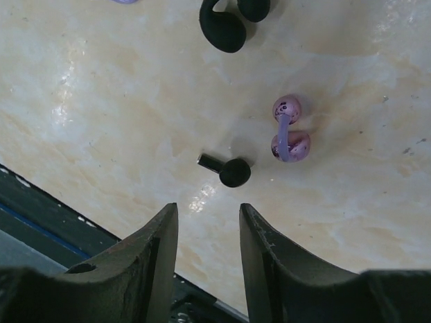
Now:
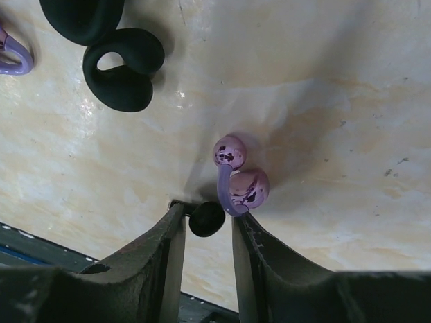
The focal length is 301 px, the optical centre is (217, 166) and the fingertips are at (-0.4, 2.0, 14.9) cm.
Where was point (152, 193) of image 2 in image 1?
[188, 146]
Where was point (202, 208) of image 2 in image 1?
[230, 163]
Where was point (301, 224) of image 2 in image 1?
[317, 196]
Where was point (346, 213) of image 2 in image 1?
[360, 188]
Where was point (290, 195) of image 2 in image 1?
[318, 162]
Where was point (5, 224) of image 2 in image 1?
[4, 166]
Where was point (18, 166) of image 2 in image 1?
[59, 99]
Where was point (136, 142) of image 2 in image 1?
[198, 90]
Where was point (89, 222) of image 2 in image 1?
[105, 174]
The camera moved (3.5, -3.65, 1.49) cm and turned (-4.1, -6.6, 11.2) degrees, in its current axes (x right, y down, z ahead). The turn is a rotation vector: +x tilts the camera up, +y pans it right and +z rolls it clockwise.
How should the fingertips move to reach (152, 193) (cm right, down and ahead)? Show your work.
Match in image 1: (188, 146)
Lens distortion: small
Without the rotation = (188, 146) rotated by (4.1, 6.6, -11.2) degrees = (217, 127)
Parallax in y = 127 - 193 = -66 px
Pixels from centre = 127 - 166 = -39 px
Depth = (focal length · move down - pixels from centre · move ahead) / parallax = (301 · (-3.65) - (-39) · 1.49) / (-66) = (-1098.65 - (-58.11)) / (-66) = -1040.54 / (-66) = 15.8 cm
Right of the camera = (x - centre x) · depth / focal length = (152 - 217) · 15.8 / 301 = -3.4 cm
Down from the camera = (y - centre y) · depth / focal length = (193 - 166) · 15.8 / 301 = 1.4 cm
From the fingertips = (right, down, depth) - fingertips = (-3.4, 1.4, 15.8) - (-0.4, 2.0, 14.9) = (-3.0, -0.6, 0.9) cm
Would closing now pinch that exact spot? maybe
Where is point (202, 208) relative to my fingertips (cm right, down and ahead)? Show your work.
Match in image 1: (230, 163)
Lens distortion: small
Without the rotation = (230, 163) rotated by (4.1, 6.6, -11.2) degrees = (262, 135)
Parallax in y = 135 - 208 = -73 px
Pixels from centre = 135 - 166 = -31 px
Depth = (focal length · move down - pixels from centre · move ahead) / parallax = (301 · (-3.65) - (-31) · 1.49) / (-73) = (-1098.65 - (-46.19)) / (-73) = -1052.46 / (-73) = 14.4 cm
Right of the camera = (x - centre x) · depth / focal length = (202 - 217) · 14.4 / 301 = -0.7 cm
Down from the camera = (y - centre y) · depth / focal length = (208 - 166) · 14.4 / 301 = 2.0 cm
From the fingertips = (right, down, depth) - fingertips = (-0.7, 2.0, 14.4) - (-0.4, 2.0, 14.9) = (-0.3, 0.0, -0.5) cm
Would closing now pinch that exact spot? yes
